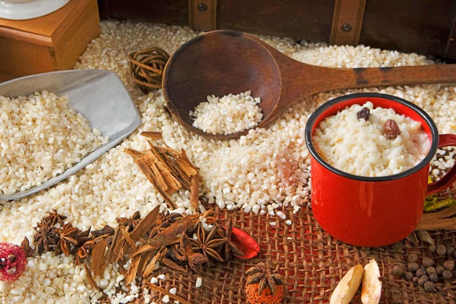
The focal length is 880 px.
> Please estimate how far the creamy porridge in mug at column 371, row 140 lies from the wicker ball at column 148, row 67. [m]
About 0.202 meters.
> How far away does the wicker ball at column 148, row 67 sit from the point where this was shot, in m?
About 0.664 meters.
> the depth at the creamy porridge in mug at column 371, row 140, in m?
About 0.539 meters.
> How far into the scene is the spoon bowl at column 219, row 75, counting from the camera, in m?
About 0.668 meters.
